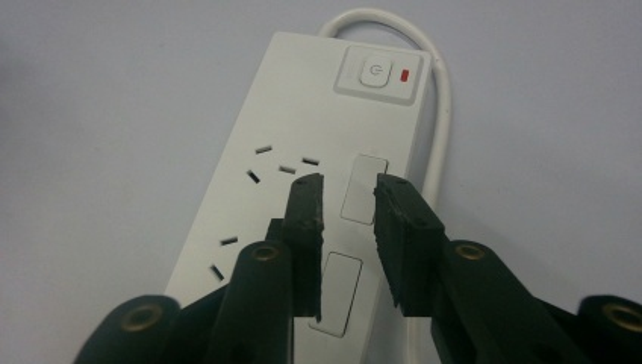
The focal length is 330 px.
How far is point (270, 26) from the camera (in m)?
0.213
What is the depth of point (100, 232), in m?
0.177
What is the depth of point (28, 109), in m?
0.219
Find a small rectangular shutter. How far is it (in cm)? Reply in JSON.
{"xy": [365, 188], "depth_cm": 13.7}
